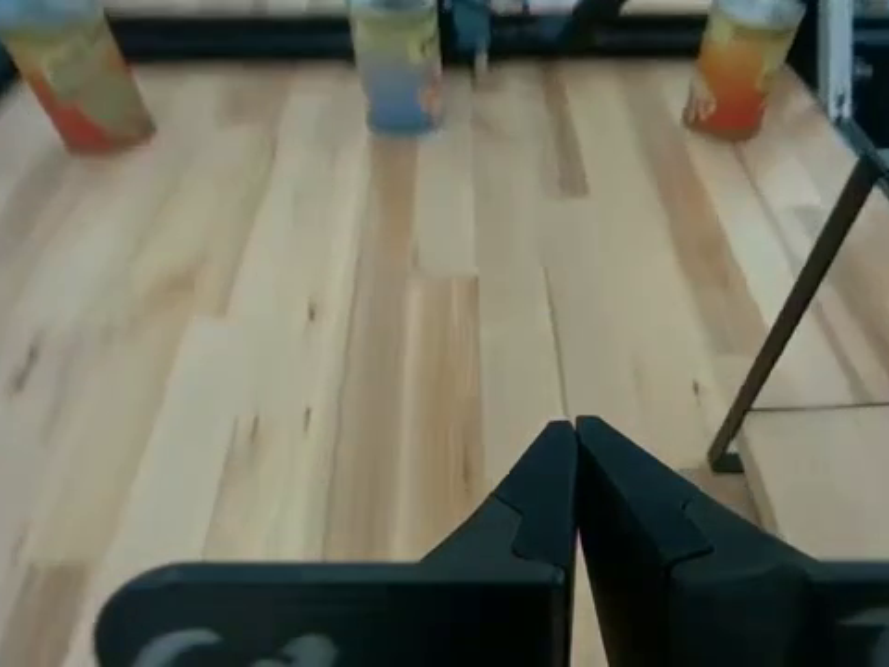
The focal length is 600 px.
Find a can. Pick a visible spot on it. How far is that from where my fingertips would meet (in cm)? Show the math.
Where the fingertips would meet: pixel (570, 444), depth ≈ 11.0 cm
Can: pixel (751, 30), depth ≈ 43.1 cm
Ahead = object depth − fingertip depth = 43.1 − 11.0 = 32.1 cm
Right of the fingertips ≈ 16.1 cm
Down from the fingertips ≈ -24.2 cm
Straight-line distance = √(ahead² + right² + down²) = √(32.1² + 16.1² + (-24.2)²) = 43.3 cm
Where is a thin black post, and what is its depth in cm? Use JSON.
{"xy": [865, 175], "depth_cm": 17.6}
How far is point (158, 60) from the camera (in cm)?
55.8
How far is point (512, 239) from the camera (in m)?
0.413
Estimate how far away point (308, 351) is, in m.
0.347
